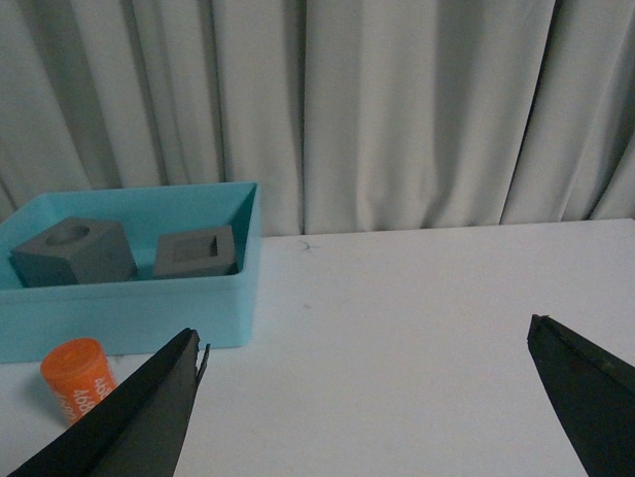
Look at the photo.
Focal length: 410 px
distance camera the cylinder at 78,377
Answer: Around 32.4 cm.
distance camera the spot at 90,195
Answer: Around 58.6 cm.
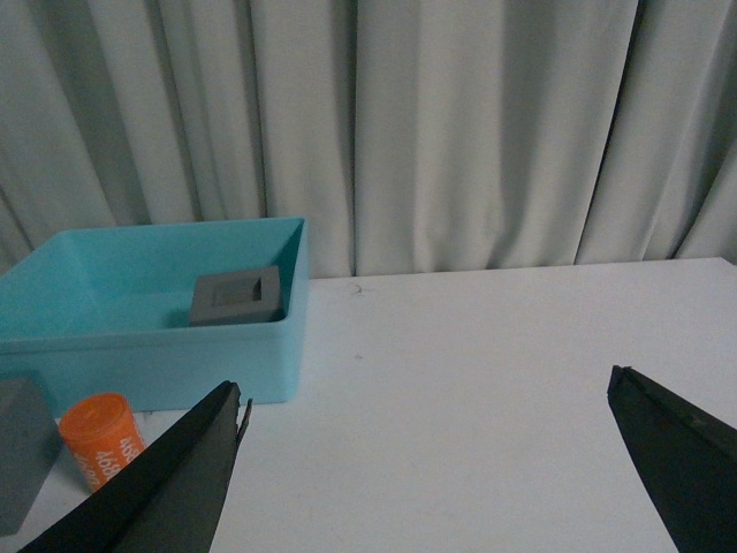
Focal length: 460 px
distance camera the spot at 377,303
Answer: Around 60.0 cm.
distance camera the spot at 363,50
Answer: Around 48.4 cm.
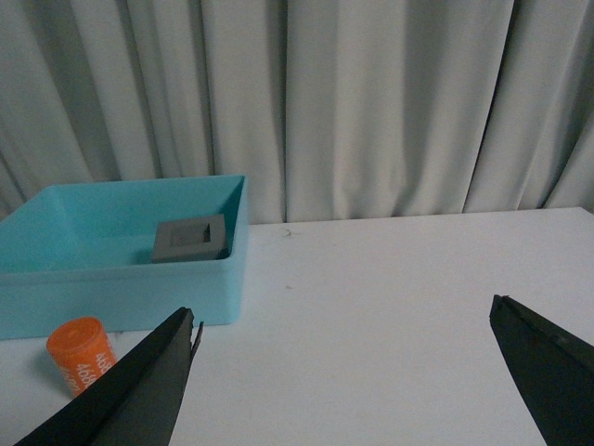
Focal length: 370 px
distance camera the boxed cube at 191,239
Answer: Around 47.1 cm.
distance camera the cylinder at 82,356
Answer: Around 32.5 cm.
